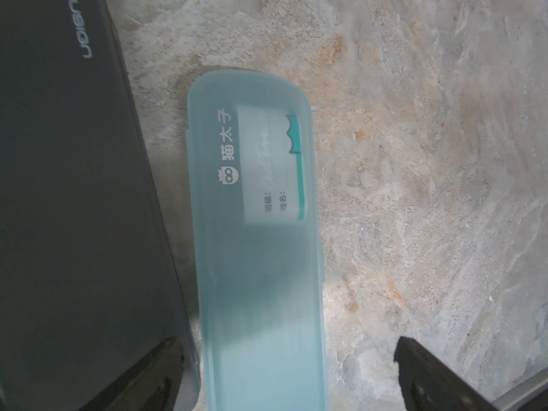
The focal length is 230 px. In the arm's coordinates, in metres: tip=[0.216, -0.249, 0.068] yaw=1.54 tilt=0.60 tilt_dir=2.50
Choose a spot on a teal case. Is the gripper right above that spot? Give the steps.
Teal case: pixel (256, 266)
Going straight down, the gripper lands at: (265, 307)
Error right in the image ~ -0.006 m
Error up in the image ~ 0.023 m
Image right, in the arm's axes = (cos(yaw), sin(yaw)) = (cos(1.54), sin(1.54)) = (0.031, 1.000)
Image up, in the arm's axes = (-sin(yaw), cos(yaw)) = (-1.000, 0.031)
Move = error right * image right + error up * image up = -0.006 * (0.031, 1.000) + 0.023 * (-1.000, 0.031) = (-0.023, -0.005) m
Goal = tip + move = (0.216, -0.249) + (-0.023, -0.005) = (0.193, -0.254) m
Distance to move = sqrt((-0.023)**2 + (-0.005)**2) = 0.024 m
Lined up (within 0.02 m)? 0.024 >= 0.02, so no
